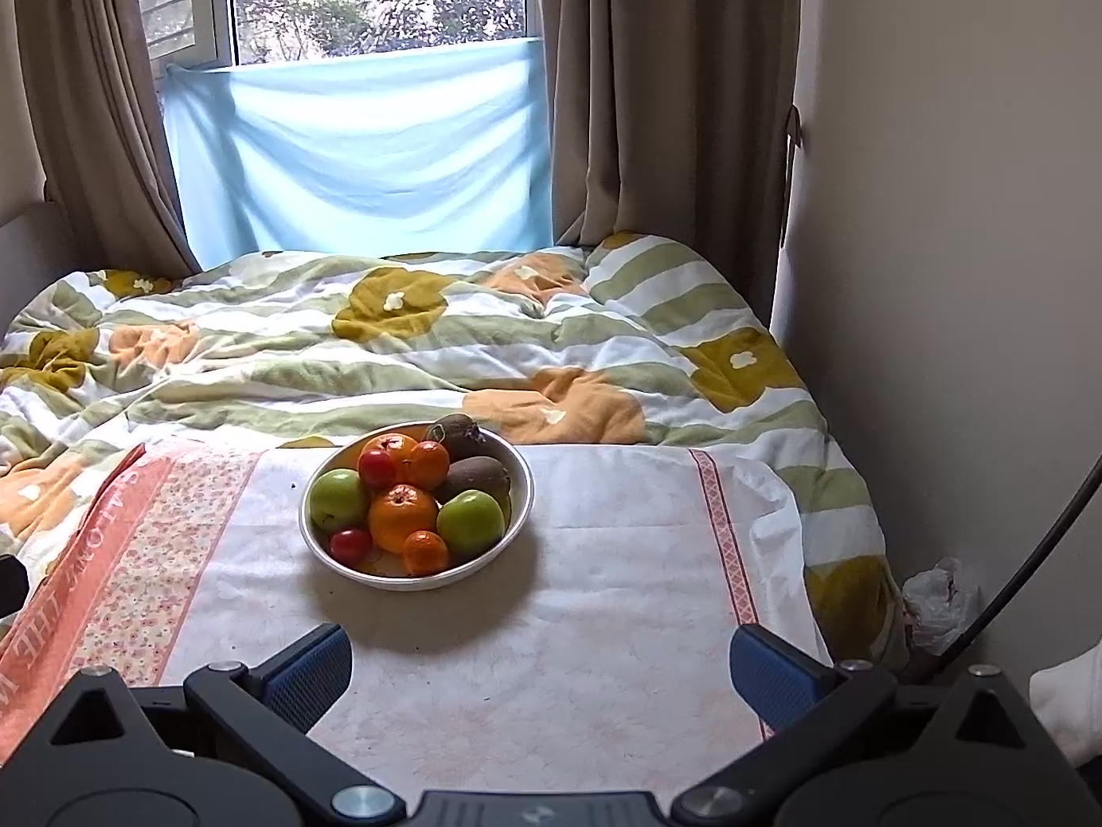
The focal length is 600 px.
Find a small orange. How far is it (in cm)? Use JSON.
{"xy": [400, 511], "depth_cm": 45.1}
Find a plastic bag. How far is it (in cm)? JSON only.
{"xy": [940, 597], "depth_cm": 73.8}
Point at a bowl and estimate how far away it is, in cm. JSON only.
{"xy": [378, 576], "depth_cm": 42.1}
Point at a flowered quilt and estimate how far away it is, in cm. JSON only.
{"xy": [622, 342], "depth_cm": 101.2}
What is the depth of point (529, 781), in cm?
34.0
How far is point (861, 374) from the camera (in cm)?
106.8
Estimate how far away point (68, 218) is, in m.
1.25
